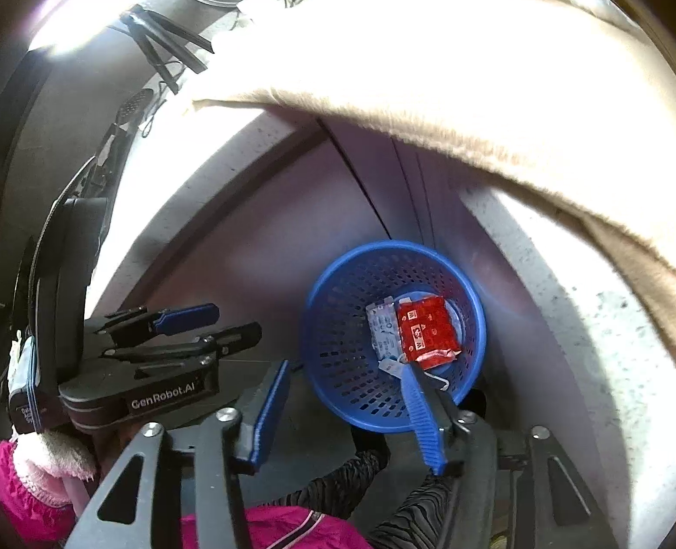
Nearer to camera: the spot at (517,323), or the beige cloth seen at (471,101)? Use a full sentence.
In the comparison between the spot at (517,323) and the beige cloth seen at (471,101), the closer to the camera is the beige cloth seen at (471,101).
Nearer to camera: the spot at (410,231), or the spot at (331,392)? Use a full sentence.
In the comparison between the spot at (410,231) and the spot at (331,392), the closer to the camera is the spot at (331,392).
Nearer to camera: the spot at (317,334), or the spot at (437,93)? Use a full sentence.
In the comparison between the spot at (317,334) and the spot at (437,93), the closer to the camera is the spot at (437,93).
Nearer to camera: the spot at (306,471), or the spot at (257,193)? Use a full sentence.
In the comparison between the spot at (306,471) and the spot at (257,193), the closer to the camera is the spot at (257,193).
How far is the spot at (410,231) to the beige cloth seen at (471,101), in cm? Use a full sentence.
The real-world distance between the spot at (410,231) and the beige cloth seen at (471,101) is approximately 36.2 centimetres.
